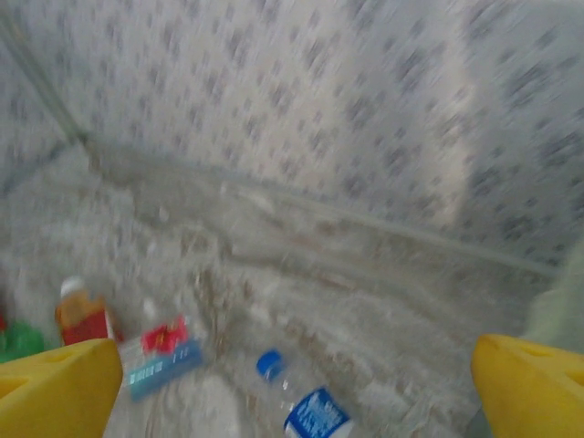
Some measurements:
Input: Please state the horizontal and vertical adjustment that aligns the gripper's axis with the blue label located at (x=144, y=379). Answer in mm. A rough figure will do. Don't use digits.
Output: left: one hundred sixty millimetres; down: two hundred forty-six millimetres
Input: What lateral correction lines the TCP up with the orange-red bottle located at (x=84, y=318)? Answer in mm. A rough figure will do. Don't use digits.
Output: left: two hundred forty-eight millimetres
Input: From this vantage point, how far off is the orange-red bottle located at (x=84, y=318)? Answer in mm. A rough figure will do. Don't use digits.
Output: four hundred nineteen millimetres
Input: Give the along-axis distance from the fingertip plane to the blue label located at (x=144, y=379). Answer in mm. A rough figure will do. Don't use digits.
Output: two hundred two millimetres
